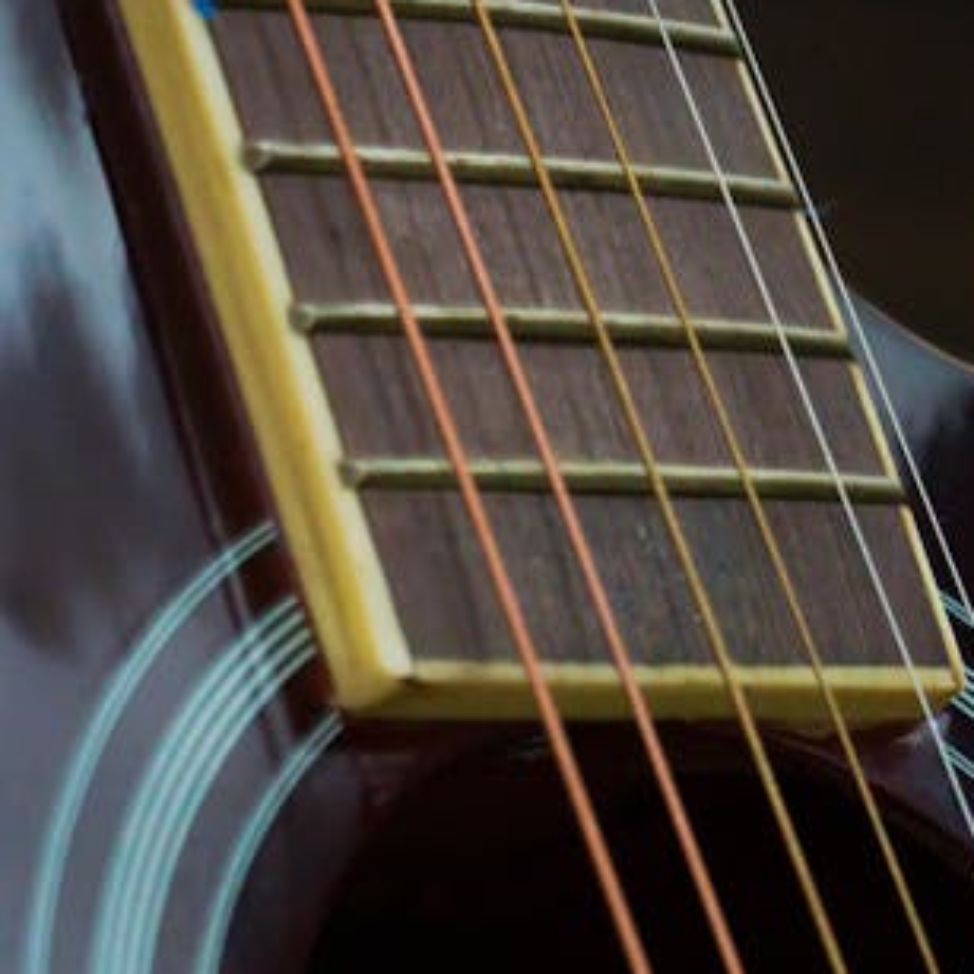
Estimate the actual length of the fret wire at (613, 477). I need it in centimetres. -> 5.3 centimeters, roughly.
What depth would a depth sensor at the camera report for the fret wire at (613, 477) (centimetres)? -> Around 52.4 centimeters.
